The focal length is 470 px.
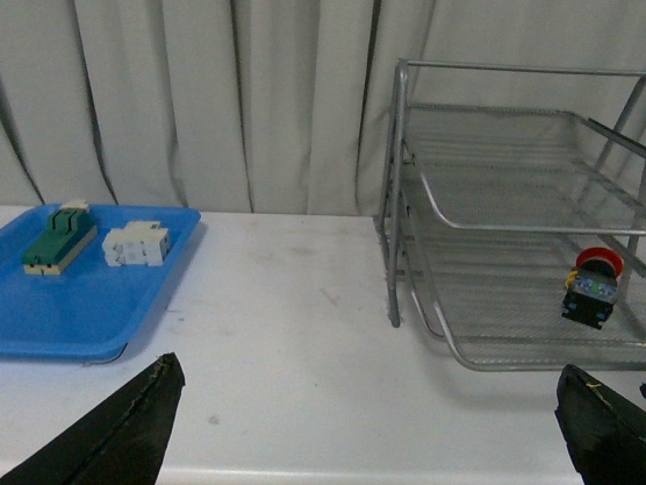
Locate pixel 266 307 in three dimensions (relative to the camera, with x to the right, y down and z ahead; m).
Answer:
(-0.067, 0.078, 0.550)

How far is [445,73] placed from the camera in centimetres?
64.0

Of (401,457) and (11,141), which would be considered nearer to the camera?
(401,457)

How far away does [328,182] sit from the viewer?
72.6cm

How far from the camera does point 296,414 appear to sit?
1.349ft

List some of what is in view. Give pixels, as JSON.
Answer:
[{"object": "rack", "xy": [530, 209]}]

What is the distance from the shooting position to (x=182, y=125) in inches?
26.76

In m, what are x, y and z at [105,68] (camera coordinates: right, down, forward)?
(-0.300, -0.240, 0.644)

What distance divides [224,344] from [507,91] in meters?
0.51

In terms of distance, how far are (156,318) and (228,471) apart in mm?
225

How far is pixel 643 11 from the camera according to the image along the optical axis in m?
0.60

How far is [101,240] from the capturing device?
2.223ft

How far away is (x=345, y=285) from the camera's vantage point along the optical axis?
0.60 meters

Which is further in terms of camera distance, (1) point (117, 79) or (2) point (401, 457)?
(1) point (117, 79)

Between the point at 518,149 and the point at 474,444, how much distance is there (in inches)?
18.16

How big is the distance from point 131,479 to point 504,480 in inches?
14.33

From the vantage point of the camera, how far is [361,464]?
369 mm

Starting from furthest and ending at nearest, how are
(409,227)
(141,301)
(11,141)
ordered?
(11,141) > (409,227) > (141,301)
